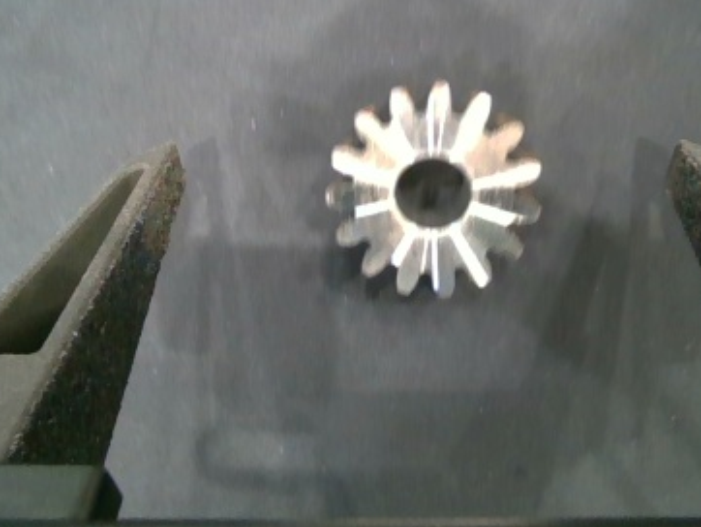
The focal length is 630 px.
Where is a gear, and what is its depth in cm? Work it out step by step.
Position in the image: (428, 198)
Edges: (433, 88), (433, 285)
Apparent size = 285 - 88 = 197 px
Real size ≈ 4.0 cm
Depth = focal length * real size / apparent size = 630 * 4.0 / 197 = 12.8 cm
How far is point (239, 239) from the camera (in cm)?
15.3
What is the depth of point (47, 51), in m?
0.149
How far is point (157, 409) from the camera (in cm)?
16.2
